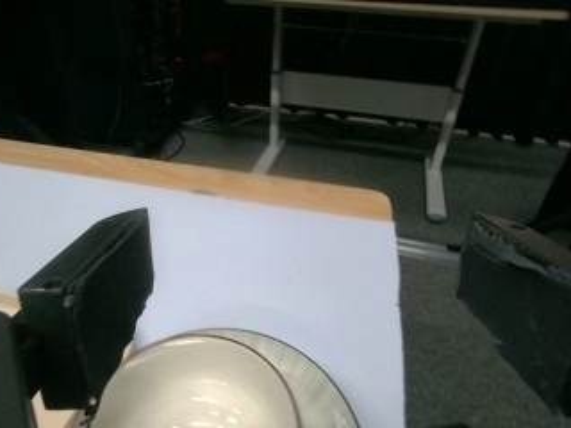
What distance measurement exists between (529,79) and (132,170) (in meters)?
1.99

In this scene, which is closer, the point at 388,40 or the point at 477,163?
the point at 388,40

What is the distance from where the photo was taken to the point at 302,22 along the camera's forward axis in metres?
1.76

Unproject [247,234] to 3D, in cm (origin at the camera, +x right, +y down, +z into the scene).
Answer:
(-4.3, 2.3, 43.1)

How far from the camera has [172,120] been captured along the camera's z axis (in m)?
1.98

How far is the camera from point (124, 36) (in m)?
1.43

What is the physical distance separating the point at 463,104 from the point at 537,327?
2.21m

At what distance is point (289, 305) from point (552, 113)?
6.949 ft

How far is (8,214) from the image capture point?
43.0 cm

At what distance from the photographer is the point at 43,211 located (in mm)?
441

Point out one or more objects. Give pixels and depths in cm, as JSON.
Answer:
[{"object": "bowl", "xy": [190, 391], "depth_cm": 22.7}]

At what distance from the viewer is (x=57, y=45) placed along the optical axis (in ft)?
4.23

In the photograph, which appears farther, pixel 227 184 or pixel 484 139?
pixel 484 139

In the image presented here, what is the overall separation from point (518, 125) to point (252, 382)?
7.306 feet

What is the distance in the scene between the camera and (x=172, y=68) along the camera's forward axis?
2014 millimetres

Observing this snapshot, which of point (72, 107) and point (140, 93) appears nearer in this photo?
point (72, 107)

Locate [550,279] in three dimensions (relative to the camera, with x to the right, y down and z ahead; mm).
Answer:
(46, 11, 70)

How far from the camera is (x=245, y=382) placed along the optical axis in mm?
223
